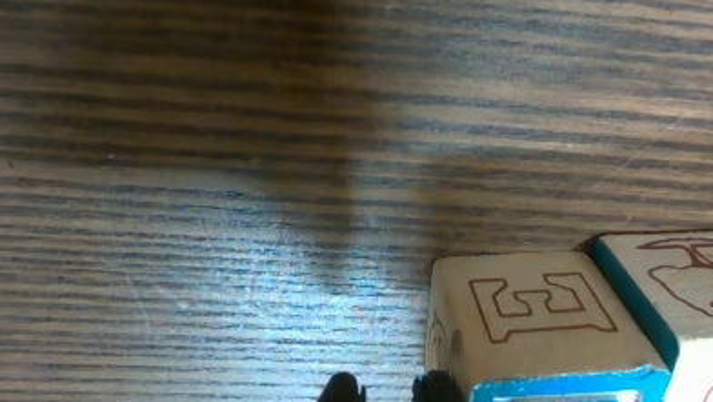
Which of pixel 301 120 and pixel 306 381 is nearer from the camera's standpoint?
pixel 301 120

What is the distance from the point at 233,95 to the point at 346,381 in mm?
46

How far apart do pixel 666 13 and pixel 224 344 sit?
95 mm

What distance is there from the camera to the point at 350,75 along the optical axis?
0.090 meters

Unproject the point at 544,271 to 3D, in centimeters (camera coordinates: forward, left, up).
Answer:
(10.2, -3.3, -1.2)

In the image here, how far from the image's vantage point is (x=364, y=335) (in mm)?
115

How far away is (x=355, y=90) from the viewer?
0.298 feet

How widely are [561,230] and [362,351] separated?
0.045 meters

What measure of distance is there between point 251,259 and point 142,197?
21 millimetres

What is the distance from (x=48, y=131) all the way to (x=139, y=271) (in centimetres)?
2.8

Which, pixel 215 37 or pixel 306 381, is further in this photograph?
pixel 306 381

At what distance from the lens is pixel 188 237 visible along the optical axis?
0.334 feet

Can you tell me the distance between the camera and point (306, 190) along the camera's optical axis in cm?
9.9

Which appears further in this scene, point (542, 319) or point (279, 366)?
point (279, 366)

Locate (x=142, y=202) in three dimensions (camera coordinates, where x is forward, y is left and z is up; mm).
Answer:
(98, 35, 0)

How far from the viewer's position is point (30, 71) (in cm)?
8.7

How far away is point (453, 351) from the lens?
0.094 metres

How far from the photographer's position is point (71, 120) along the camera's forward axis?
91 mm

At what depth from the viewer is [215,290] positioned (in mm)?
108

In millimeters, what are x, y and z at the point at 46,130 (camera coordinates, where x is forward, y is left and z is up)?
(91, 47, 11)
